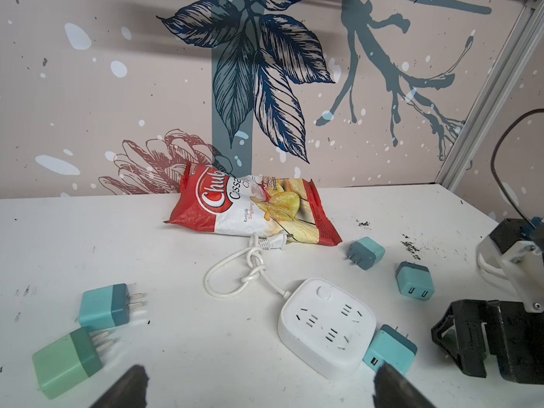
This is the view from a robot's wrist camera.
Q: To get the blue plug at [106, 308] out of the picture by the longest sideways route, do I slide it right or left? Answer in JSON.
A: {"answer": "right"}
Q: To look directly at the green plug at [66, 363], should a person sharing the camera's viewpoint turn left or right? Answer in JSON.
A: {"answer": "left"}
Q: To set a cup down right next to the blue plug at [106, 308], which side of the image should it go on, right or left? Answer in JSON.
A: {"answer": "left"}
